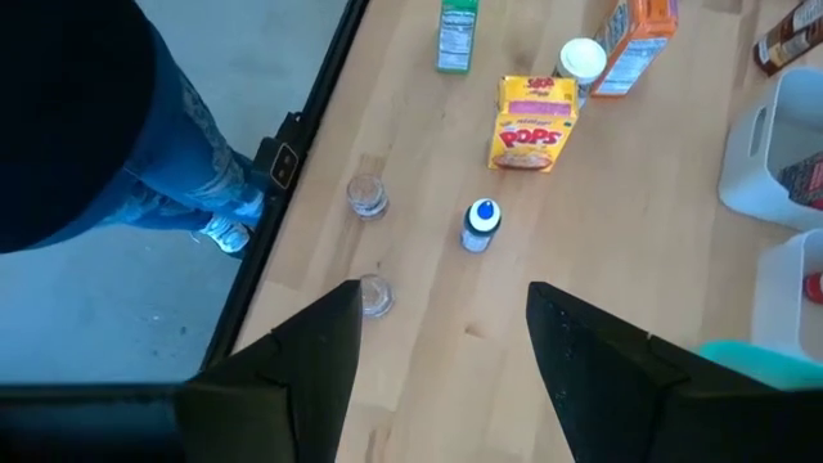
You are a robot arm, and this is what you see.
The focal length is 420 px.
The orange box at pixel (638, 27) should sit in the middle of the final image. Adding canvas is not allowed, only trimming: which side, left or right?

left

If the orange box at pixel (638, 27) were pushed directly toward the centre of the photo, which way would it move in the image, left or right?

left

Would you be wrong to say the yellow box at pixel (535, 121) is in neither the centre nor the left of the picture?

no

